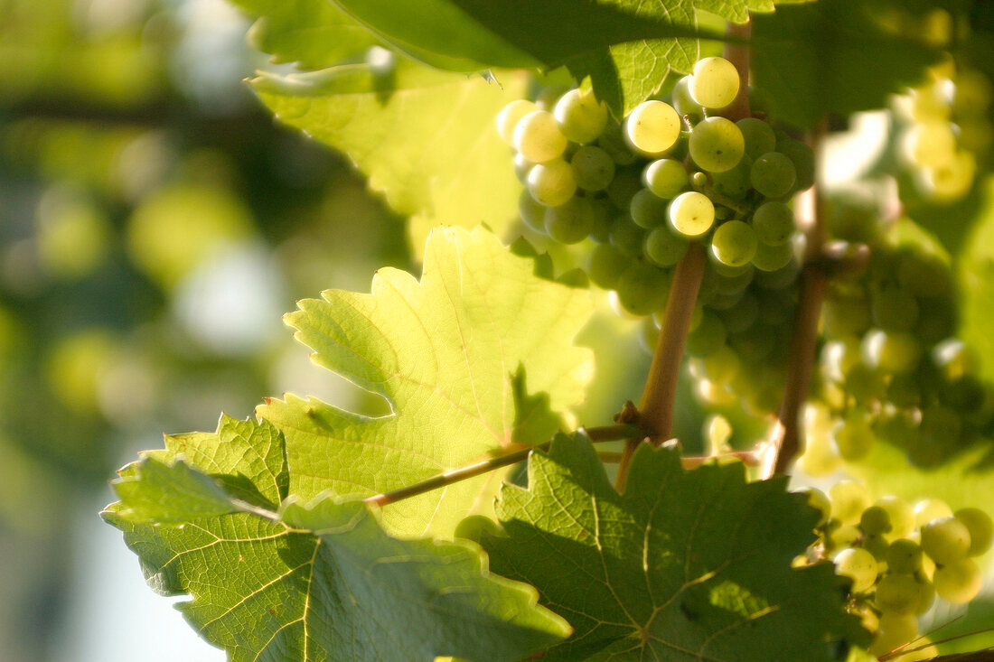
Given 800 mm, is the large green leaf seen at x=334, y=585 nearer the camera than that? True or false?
true
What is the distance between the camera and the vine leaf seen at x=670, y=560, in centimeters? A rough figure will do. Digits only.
36
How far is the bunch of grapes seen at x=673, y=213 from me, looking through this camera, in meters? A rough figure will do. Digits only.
0.38
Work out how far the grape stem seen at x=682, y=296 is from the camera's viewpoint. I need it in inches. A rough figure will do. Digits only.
15
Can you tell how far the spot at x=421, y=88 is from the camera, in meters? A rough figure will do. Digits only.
0.50
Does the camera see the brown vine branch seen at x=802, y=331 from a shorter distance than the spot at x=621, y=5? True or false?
false
